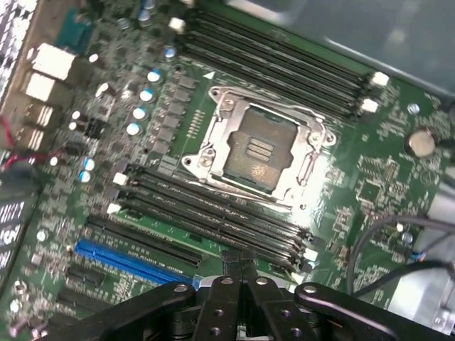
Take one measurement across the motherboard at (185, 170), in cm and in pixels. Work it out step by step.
Actual size: about 32.1 cm
Edge pixels: (33, 170), (444, 170)
Apparent size = 444 - 33 = 411 px
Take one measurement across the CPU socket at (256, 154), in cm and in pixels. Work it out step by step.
Actual size: about 7.6 cm
Edge pixels: (244, 197), (273, 100)
Apparent size = sqrt((273 - 244)^2 + (197 - 100)^2) = 101 px
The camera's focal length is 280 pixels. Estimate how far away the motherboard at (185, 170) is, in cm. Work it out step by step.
Distance = focal length * actual size / apparent size = 280 * 32.1 / 411 = 21.9 cm
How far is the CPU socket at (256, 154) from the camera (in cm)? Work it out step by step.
Distance = focal length * actual size / apparent size = 280 * 7.6 / 101 = 21.1 cm
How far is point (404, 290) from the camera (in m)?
0.23
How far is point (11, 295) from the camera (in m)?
0.21
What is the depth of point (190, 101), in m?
0.21
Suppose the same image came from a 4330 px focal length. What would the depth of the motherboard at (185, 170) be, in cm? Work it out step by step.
Distance = focal length * actual size / apparent size = 4330 * 32.1 / 411 = 338.2 cm
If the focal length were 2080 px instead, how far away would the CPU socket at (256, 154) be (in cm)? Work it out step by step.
Distance = focal length * actual size / apparent size = 2080 * 7.6 / 101 = 156.5 cm
